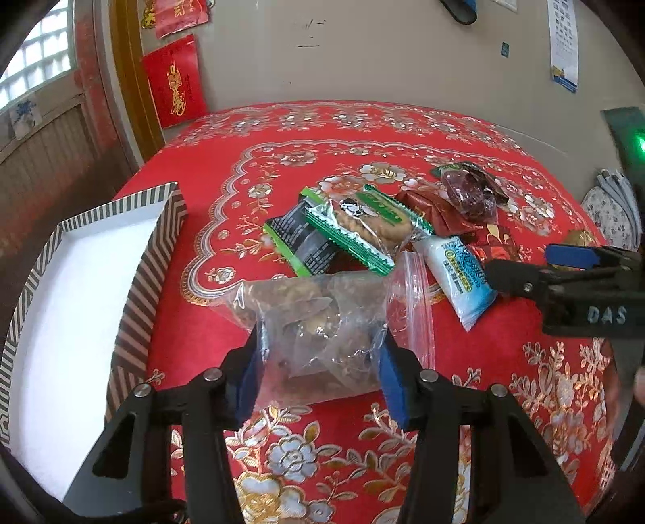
Is point [288, 247] located more distant from the camera compared to point [408, 438]? (Y/N) -> Y
Which is more close to camera, point [179, 152] or point [108, 230]? Answer in a sentence. -> Point [108, 230] is nearer.
What's the length of the vector from point [179, 152] to point [288, 247]? (in cm) Tell me briefly. -> 35.2 cm
Which one's further back, point [290, 82] or point [508, 172]? Tell me briefly. -> Probably point [290, 82].
What distance is point [481, 92] from the camera at? (in cm) Tell me briefly. -> 46.5 cm from the camera.
Using depth, how far is point [481, 92] from point [290, 82]? (in cm) Answer in a sentence. -> They're about 54.2 cm apart.
